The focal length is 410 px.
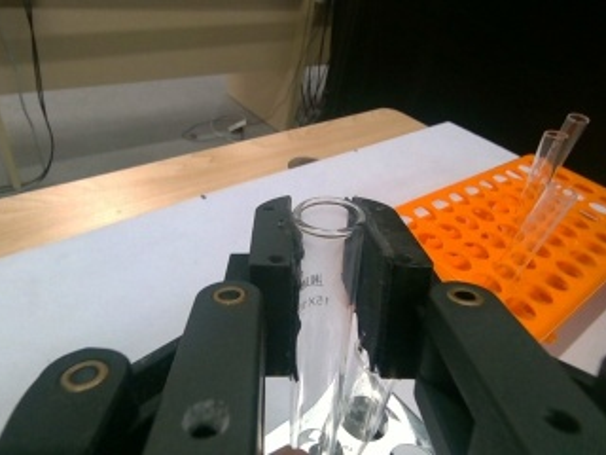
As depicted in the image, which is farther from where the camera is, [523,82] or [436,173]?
[523,82]

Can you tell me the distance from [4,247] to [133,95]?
6.525ft

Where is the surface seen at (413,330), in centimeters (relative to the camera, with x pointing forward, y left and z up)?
(8.3, -2.2, -2.0)

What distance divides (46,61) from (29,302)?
1285mm

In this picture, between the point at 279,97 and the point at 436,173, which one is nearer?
the point at 436,173

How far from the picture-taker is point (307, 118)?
189.4 cm

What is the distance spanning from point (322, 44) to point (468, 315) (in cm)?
180.0

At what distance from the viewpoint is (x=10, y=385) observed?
0.204 meters

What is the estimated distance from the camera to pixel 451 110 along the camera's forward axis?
1.250 metres

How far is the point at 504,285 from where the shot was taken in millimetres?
259

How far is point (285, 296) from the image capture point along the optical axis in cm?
8.0

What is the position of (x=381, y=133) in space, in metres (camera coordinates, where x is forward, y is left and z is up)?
(0.575, -0.108, 0.130)

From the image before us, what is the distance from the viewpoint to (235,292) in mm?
74

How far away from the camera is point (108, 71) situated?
135.5 centimetres

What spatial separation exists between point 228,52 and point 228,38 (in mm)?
51

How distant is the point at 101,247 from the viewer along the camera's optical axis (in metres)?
0.292

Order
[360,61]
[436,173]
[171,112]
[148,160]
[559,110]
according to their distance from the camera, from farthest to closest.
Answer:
[171,112]
[148,160]
[360,61]
[559,110]
[436,173]
